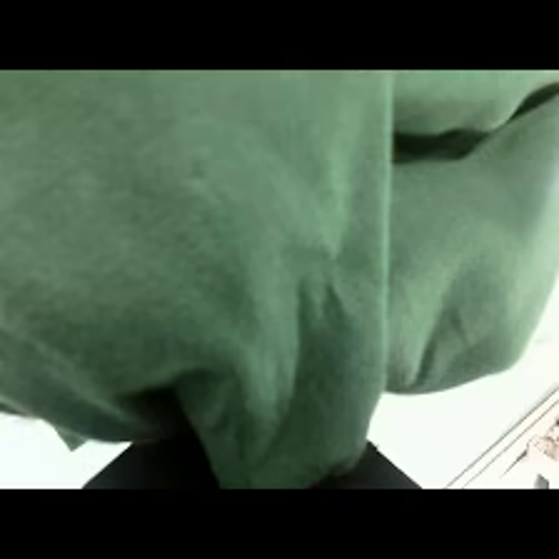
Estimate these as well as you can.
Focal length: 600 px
Prompt: Which is at a greater distance from the camera, pixel (547, 467) or pixel (378, 435)?
Response: pixel (547, 467)

Prompt: For this image, determine the depth of pixel (452, 450).
Response: 0.394 m

Prompt: Is pixel (480, 425) less than 0.2 m away from where the picture was taken? (yes/no)
Response: no

Prompt: Between pixel (480, 425) and pixel (378, 435), how far is it?
Response: 0.119 m

